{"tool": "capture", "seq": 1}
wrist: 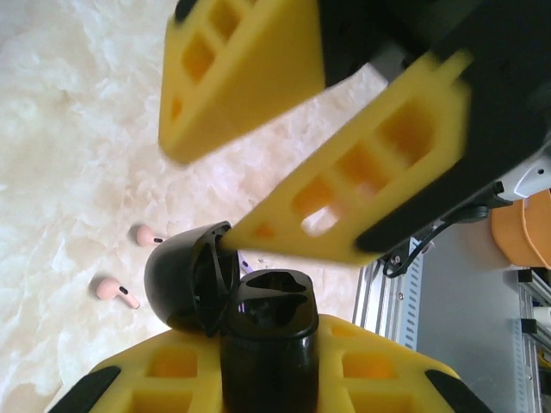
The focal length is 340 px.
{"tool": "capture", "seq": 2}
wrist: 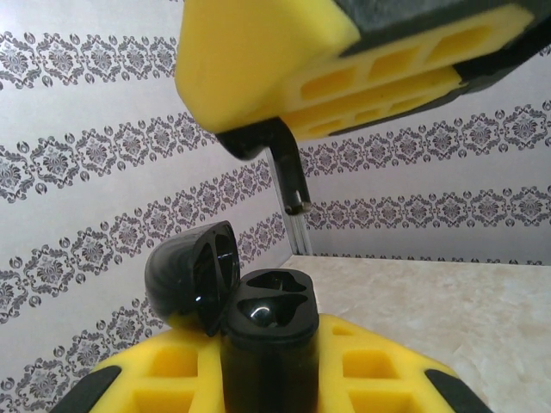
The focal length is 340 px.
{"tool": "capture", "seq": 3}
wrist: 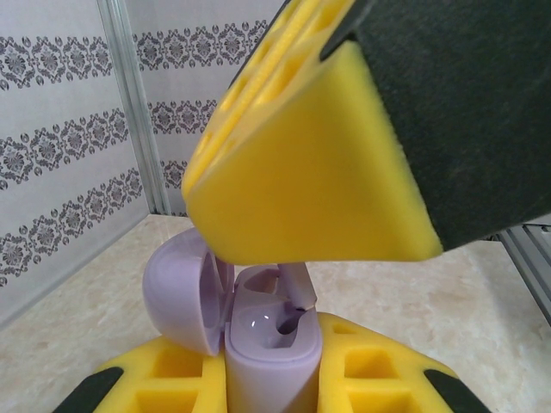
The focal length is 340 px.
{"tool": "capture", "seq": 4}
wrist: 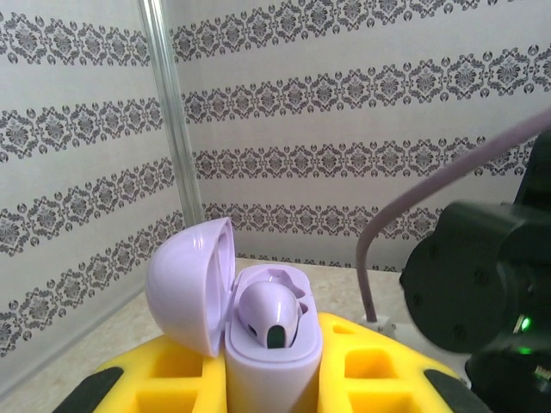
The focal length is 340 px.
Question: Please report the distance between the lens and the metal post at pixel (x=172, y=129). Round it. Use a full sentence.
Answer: Measured from the camera, the metal post at pixel (x=172, y=129) is 79 cm away.

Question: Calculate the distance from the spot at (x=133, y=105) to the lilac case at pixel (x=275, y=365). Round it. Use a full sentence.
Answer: The Euclidean distance from the spot at (x=133, y=105) to the lilac case at pixel (x=275, y=365) measures 74 cm.

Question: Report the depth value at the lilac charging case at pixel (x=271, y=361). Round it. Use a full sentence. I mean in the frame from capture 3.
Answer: Along the camera's viewing axis, the lilac charging case at pixel (x=271, y=361) is 7 cm out.

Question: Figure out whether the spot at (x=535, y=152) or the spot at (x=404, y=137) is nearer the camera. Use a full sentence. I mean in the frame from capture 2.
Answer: Comparing the spot at (x=404, y=137) with the spot at (x=535, y=152), the nearer to the camera is the spot at (x=535, y=152).

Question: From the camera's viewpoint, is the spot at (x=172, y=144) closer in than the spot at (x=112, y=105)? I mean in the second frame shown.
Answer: nope

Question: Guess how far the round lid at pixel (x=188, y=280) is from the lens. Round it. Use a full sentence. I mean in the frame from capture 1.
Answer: From the lens, the round lid at pixel (x=188, y=280) is about 6 cm away.

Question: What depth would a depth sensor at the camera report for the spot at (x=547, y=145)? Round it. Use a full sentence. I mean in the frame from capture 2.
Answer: Along the camera's viewing axis, the spot at (x=547, y=145) is 52 cm out.

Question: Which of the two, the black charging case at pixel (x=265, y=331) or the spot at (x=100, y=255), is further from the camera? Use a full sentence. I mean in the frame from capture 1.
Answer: In terms of distance to the camera, between the black charging case at pixel (x=265, y=331) and the spot at (x=100, y=255) the larger belongs to the spot at (x=100, y=255).

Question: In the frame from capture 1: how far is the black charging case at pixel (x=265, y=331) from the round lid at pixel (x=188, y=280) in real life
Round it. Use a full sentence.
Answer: A straight line from the round lid at pixel (x=188, y=280) to the black charging case at pixel (x=265, y=331) would be 2 cm long.

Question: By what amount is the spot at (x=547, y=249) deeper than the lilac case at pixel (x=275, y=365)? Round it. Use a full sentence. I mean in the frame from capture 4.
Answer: The depth gap between the lilac case at pixel (x=275, y=365) and the farther spot at (x=547, y=249) is 8 cm.

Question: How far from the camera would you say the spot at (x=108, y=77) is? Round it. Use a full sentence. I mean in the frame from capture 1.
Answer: From where the picture was taken, the spot at (x=108, y=77) is about 28 cm away.

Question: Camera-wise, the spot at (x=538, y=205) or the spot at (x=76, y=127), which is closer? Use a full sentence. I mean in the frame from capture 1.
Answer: Of the spot at (x=538, y=205) and the spot at (x=76, y=127), the camera is closer to the spot at (x=76, y=127).

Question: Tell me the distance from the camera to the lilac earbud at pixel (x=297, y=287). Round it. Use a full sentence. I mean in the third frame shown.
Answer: The lilac earbud at pixel (x=297, y=287) is at a depth of 8 cm.

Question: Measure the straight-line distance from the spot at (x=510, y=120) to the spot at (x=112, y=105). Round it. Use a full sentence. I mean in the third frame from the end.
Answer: The Euclidean distance from the spot at (x=510, y=120) to the spot at (x=112, y=105) measures 63 cm.

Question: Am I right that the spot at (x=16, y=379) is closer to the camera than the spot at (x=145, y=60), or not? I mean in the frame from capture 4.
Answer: yep

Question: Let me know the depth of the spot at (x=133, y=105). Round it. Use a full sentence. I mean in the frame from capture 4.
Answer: The spot at (x=133, y=105) sits 70 cm from the camera.

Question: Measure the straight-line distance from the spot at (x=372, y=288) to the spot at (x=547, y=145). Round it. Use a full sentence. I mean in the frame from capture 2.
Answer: Going straight from the spot at (x=372, y=288) to the spot at (x=547, y=145) covers 35 cm.

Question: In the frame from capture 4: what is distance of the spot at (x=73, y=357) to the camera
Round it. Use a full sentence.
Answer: In camera coordinates, the spot at (x=73, y=357) has a depth of 52 cm.

